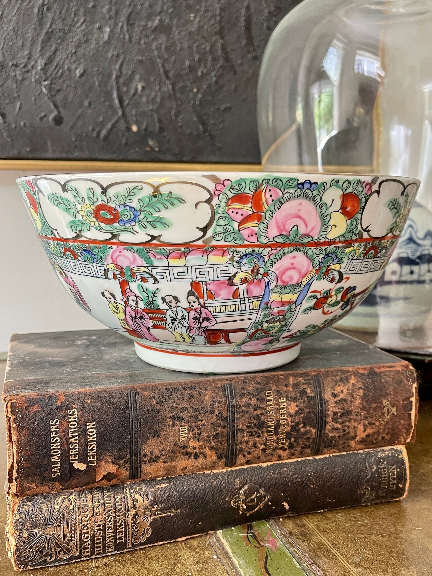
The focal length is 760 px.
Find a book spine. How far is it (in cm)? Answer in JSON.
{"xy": [201, 426], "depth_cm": 49.0}
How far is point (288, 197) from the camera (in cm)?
43.7
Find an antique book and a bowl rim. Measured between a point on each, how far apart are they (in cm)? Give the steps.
Antique book: at (193, 504), depth ≈ 48.1 cm
Bowl rim: at (208, 172), depth ≈ 42.5 cm
Gap in the image plane ≈ 20.2 cm
Depth gap = 48.1 - 42.5 = 5.6 cm
Straight-line distance = sqrt(gap in the image plane^2 + depth gap^2) = sqrt(20.2^2 + 5.6^2) = 21.0 cm
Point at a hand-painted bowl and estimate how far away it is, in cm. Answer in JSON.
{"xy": [219, 256], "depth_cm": 44.6}
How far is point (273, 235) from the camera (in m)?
0.445
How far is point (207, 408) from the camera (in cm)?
49.2
